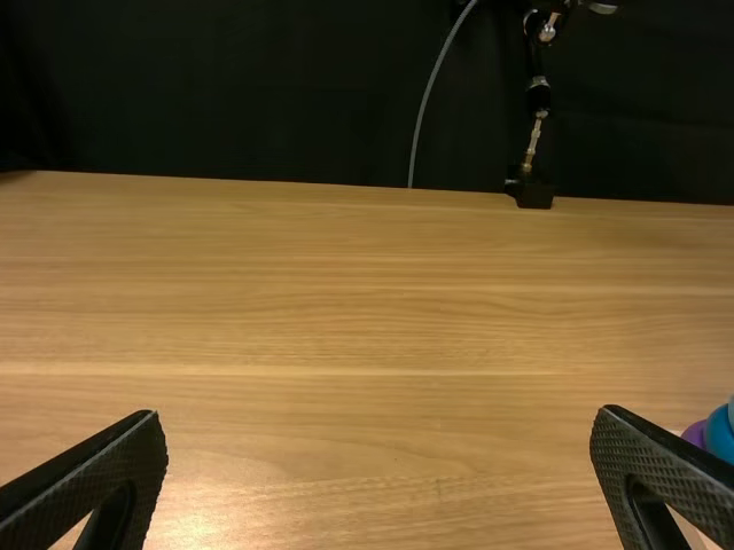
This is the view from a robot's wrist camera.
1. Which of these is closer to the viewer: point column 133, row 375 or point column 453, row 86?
Point column 133, row 375.
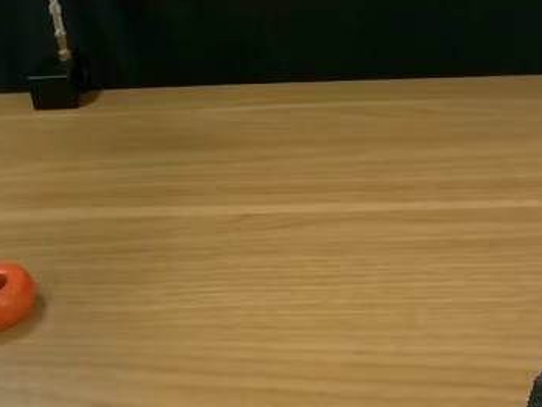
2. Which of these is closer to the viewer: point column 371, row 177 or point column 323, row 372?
Point column 323, row 372.
